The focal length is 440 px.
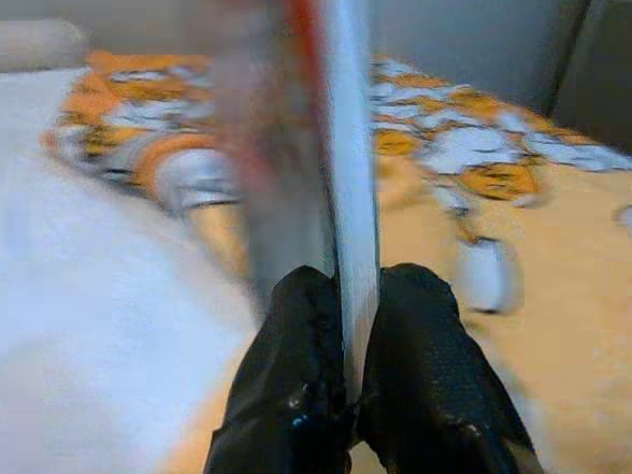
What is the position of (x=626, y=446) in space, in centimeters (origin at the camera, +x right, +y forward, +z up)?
(21.5, 30.0, -14.5)

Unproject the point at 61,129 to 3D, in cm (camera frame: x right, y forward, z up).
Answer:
(-41.8, 71.7, 17.6)

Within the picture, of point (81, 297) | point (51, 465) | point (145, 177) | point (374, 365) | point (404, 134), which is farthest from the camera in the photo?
point (404, 134)

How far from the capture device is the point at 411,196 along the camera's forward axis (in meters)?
0.454

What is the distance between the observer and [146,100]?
2.822 feet

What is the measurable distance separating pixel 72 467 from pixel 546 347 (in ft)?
1.142

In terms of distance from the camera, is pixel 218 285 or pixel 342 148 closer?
pixel 342 148

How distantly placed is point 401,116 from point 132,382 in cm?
67.8

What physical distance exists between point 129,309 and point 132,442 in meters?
0.128

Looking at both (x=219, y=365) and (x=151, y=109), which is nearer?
(x=219, y=365)

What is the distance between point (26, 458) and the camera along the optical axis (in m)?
0.276

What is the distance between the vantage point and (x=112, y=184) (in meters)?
0.576

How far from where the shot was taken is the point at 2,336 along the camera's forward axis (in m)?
0.353

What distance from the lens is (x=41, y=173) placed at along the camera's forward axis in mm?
602

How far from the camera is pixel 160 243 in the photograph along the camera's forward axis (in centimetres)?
46.3

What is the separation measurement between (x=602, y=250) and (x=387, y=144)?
34.8cm

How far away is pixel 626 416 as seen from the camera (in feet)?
1.014

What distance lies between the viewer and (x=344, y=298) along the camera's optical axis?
7.0 centimetres

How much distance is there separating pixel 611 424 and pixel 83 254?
0.482 meters

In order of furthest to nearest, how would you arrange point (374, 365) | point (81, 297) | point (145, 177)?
point (145, 177) > point (81, 297) > point (374, 365)

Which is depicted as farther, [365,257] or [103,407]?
[103,407]

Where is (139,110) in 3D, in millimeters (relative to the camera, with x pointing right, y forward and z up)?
(-328, 809, 235)

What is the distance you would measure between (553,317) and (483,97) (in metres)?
0.703
